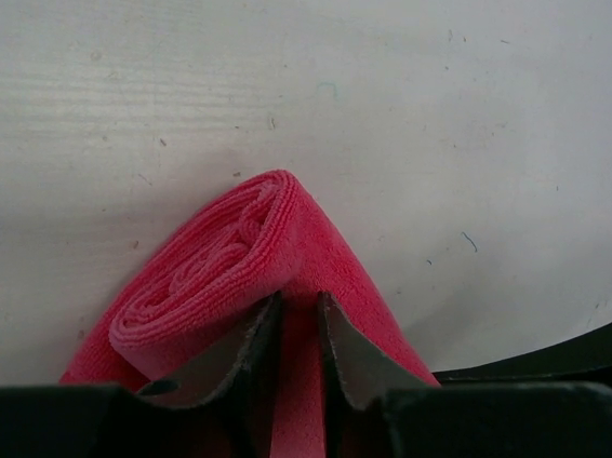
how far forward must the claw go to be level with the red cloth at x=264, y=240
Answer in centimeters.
Approx. 0.5 cm.
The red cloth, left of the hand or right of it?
Left.
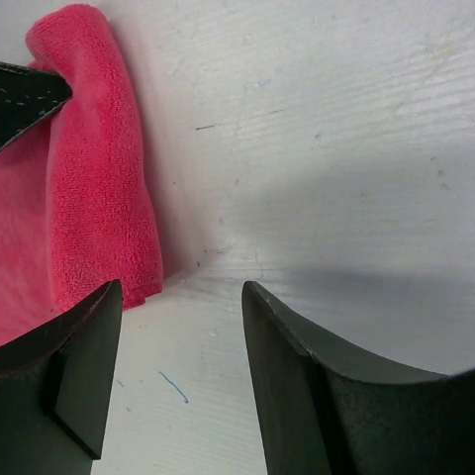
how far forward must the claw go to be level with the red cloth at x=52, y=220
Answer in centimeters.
Approx. 4.6 cm.
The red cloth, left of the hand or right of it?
Left.
